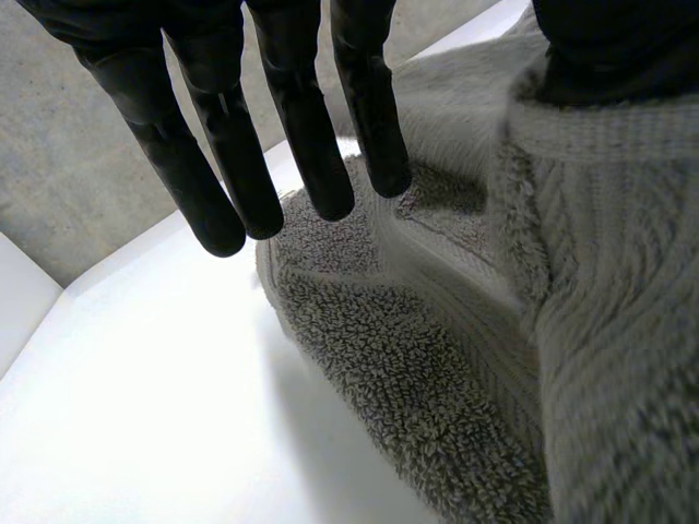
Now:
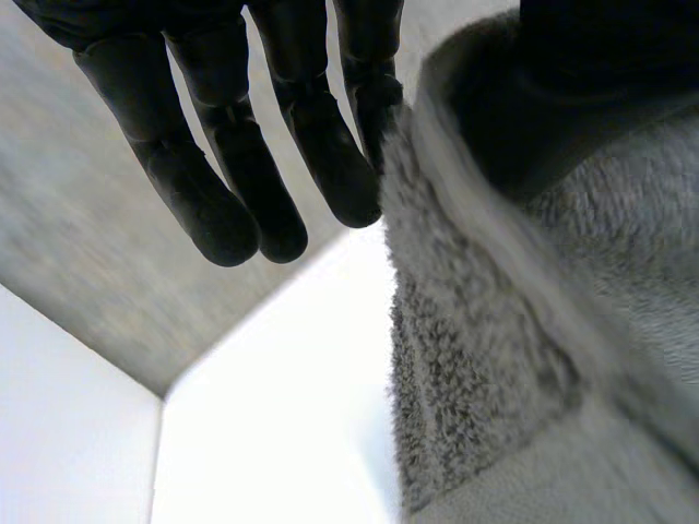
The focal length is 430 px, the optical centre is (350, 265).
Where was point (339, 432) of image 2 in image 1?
[206, 294]
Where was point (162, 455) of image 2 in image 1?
[41, 329]
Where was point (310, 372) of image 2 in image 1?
[201, 250]
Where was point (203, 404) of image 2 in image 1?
[97, 286]
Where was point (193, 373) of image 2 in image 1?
[100, 265]
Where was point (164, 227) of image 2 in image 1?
[83, 101]
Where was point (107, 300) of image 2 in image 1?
[13, 170]
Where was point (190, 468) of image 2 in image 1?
[61, 335]
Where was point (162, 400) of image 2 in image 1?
[63, 289]
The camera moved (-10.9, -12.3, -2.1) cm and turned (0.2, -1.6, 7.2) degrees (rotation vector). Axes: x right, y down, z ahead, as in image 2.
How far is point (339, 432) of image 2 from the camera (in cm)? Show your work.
Match in image 1: (206, 294)
Lens distortion: small
With the camera's turn undone = (206, 294) rotated by (-0.2, 1.6, -7.2) degrees = (224, 312)
Disparity in y = 312 - 432 = -120 px
Pixels from centre = 312 - 265 = 47 px
Depth = (focal length × move down - pixels from centre × move ahead) / disparity = (430 × (-12.3) - 47 × (-2.1)) / (-120) = (-5289 - (-98.7)) / (-120) = -5190.3 / (-120) = 43.3 cm
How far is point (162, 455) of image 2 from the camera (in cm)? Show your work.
Match in image 1: (41, 329)
Lens distortion: small
With the camera's turn undone = (41, 329) rotated by (-0.2, 1.6, -7.2) degrees = (69, 366)
Disparity in x = 69 - 162 = -93 px
Pixels from centre = 69 - 350 = -281 px
Depth = (focal length × move right - pixels from centre × move ahead) / disparity = (430 × (-10.9) - (-281) × (-2.1)) / (-93) = (-4687 - 590.1) / (-93) = -5277.1 / (-93) = 56.7 cm
